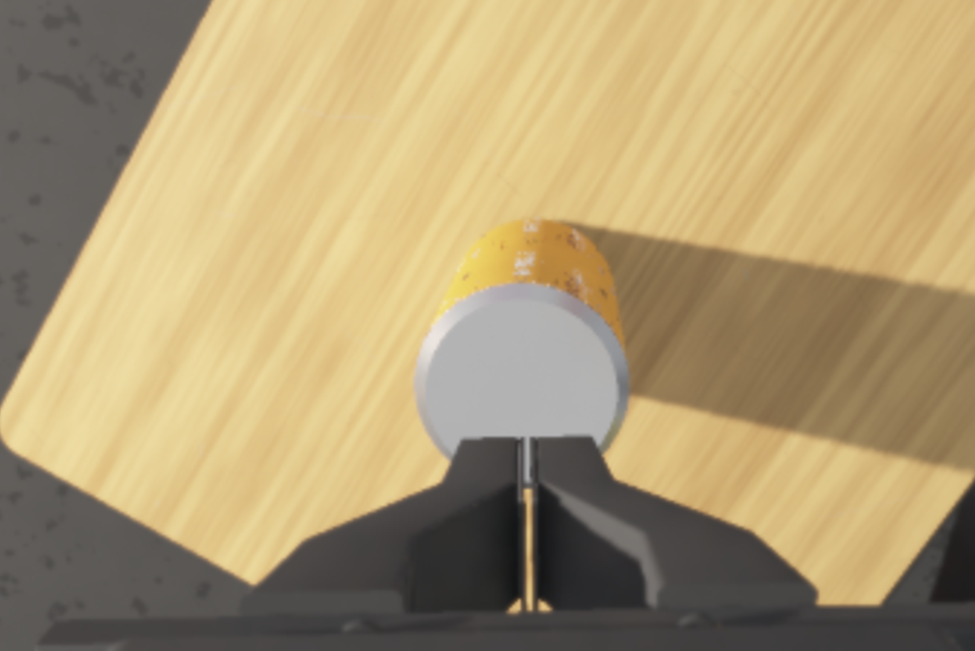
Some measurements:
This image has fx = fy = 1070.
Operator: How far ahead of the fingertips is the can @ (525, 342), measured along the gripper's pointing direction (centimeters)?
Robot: 15.0 centimeters
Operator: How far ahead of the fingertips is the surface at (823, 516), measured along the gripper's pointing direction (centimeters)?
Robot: 26.9 centimeters
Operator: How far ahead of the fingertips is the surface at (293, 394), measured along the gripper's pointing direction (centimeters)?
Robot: 27.8 centimeters
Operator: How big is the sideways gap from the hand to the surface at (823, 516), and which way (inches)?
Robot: 5.0 inches right
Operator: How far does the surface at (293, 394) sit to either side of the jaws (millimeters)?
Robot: 98 millimeters left
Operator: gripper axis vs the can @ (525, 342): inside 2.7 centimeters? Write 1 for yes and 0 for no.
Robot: 1
